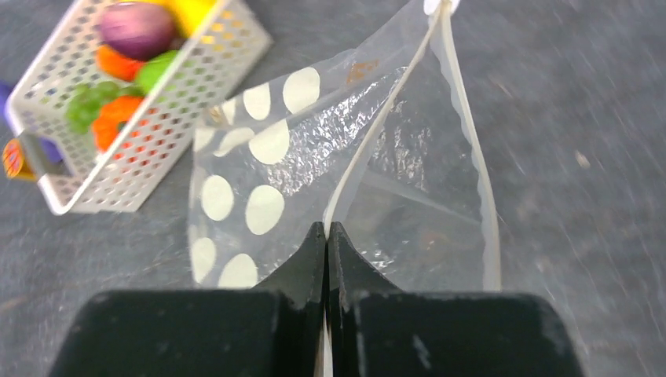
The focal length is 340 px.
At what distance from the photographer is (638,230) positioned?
0.23 meters

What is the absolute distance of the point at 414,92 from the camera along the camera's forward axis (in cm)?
30.6

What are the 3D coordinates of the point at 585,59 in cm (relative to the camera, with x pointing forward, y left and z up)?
(25.9, -19.6, 10.1)

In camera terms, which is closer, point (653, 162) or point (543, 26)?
point (653, 162)

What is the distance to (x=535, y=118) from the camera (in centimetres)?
26.6

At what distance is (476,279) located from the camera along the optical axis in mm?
261

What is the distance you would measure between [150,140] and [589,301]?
0.41 m

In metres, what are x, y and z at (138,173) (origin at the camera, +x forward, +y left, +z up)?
(0.375, 0.214, 0.018)

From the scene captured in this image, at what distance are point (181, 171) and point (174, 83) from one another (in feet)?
0.37

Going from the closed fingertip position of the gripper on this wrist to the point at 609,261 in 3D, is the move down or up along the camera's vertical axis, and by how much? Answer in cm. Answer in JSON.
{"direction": "down", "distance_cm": 3.3}

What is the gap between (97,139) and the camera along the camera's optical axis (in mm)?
367

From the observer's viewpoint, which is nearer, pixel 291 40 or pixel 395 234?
pixel 395 234

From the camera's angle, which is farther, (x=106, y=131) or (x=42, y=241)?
(x=42, y=241)

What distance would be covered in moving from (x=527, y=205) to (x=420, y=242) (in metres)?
0.09

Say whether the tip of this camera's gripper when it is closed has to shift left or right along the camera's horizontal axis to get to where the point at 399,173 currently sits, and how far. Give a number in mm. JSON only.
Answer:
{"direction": "right", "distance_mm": 60}

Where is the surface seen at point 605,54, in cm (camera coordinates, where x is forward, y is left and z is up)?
(25.5, -20.8, 10.2)

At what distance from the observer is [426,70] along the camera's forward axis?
1.006 feet

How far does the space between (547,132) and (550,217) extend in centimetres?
6.6

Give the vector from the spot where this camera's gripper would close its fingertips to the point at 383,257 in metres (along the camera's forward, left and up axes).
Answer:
(0.130, -0.045, -0.039)

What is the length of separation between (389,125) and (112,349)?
0.962 feet

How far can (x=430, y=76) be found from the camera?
0.30 meters

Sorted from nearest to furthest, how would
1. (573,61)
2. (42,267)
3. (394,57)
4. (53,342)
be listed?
(573,61), (394,57), (53,342), (42,267)

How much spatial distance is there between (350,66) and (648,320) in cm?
30.3

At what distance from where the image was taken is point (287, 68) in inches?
14.43

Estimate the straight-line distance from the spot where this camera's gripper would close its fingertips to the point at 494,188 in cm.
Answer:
17.7

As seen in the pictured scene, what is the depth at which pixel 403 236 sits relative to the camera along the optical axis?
0.28 metres

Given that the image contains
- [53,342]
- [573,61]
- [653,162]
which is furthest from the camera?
[53,342]
